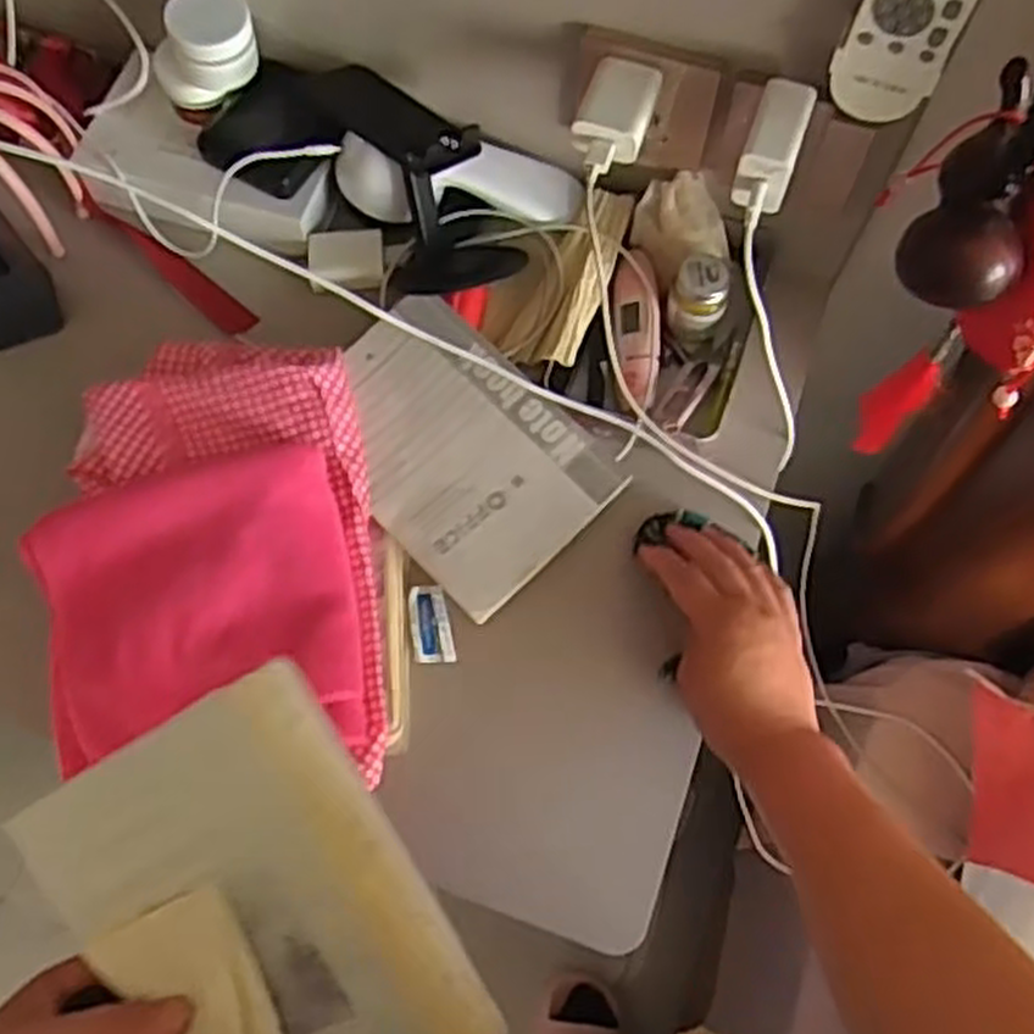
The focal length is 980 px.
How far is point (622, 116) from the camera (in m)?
0.56
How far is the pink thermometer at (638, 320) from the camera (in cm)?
65.2
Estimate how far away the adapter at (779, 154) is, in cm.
54.9
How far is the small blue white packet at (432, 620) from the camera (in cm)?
61.1
